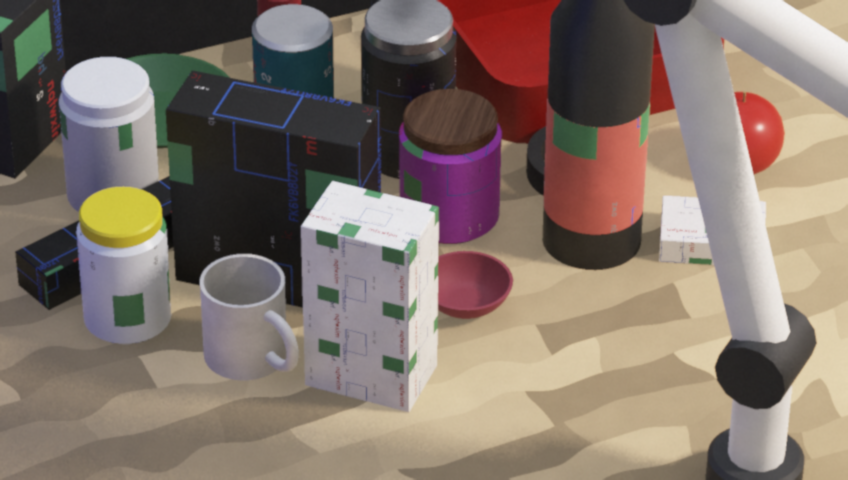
The distance separating the jar at (123, 265) and the box at (259, 169) is roughly 0.14 m.
Along the camera's viewing axis, the mug at (246, 318) is 2.52 m out.
As the crow flies, the point at (752, 154) to the point at (260, 314) is 0.50 m.
